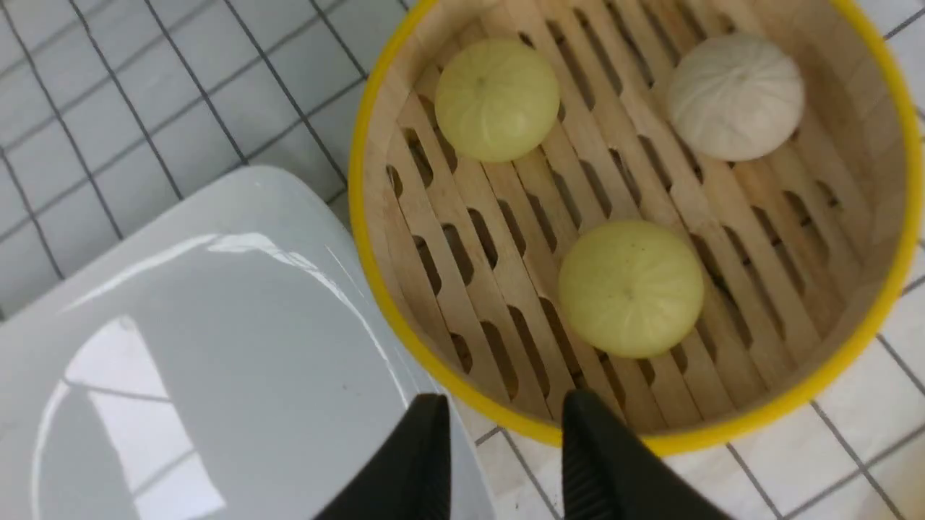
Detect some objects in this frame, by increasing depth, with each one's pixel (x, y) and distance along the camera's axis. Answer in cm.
- white dumpling: [737, 97]; 27.2 cm
- bamboo steamer basket: [805, 248]; 28.2 cm

